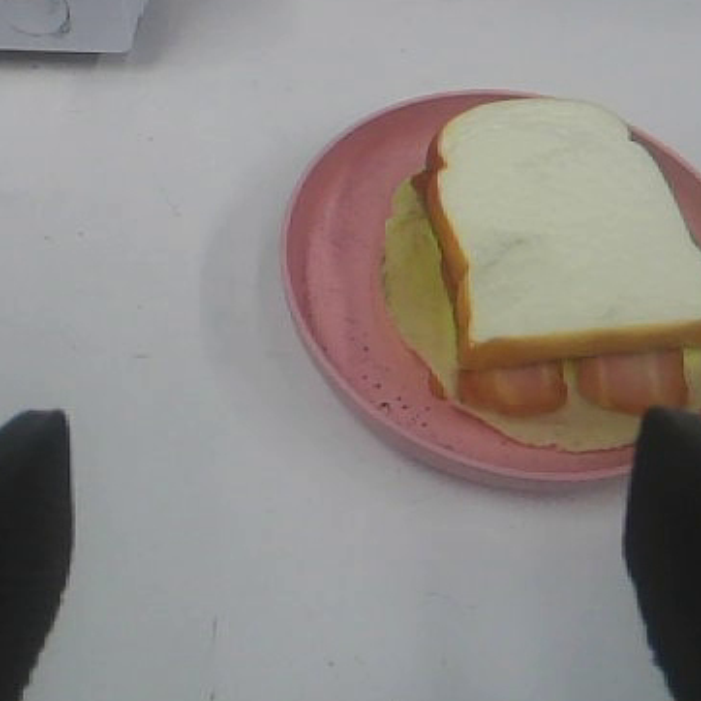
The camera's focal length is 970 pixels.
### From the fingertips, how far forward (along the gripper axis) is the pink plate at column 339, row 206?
Approximately 32.8 cm.

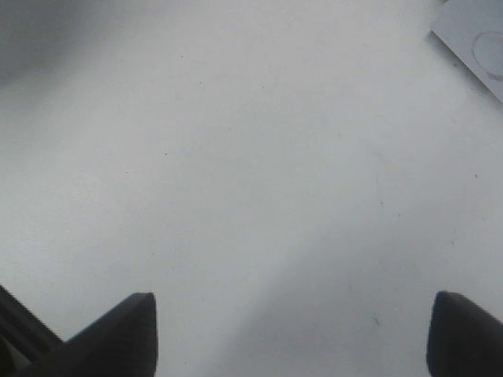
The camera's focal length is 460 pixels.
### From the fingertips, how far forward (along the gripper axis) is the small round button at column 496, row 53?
Approximately 21.6 cm.

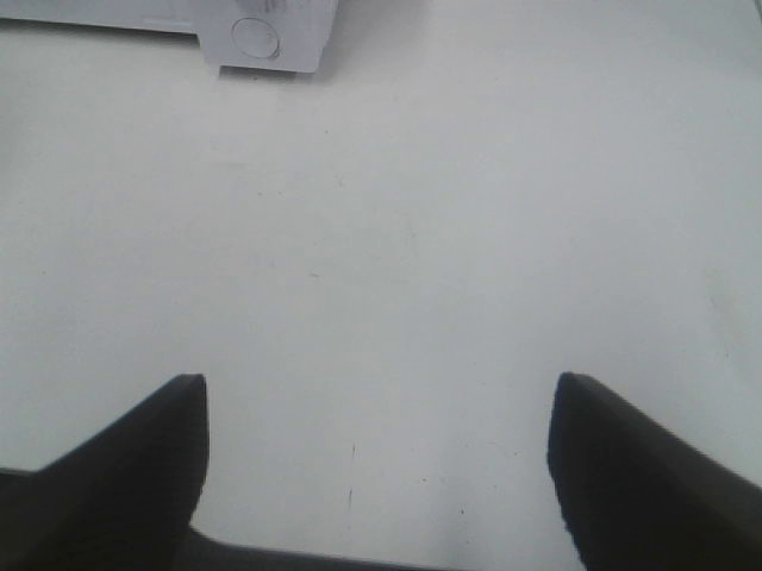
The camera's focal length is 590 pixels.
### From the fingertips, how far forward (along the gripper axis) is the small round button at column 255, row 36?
Approximately 38.7 cm.

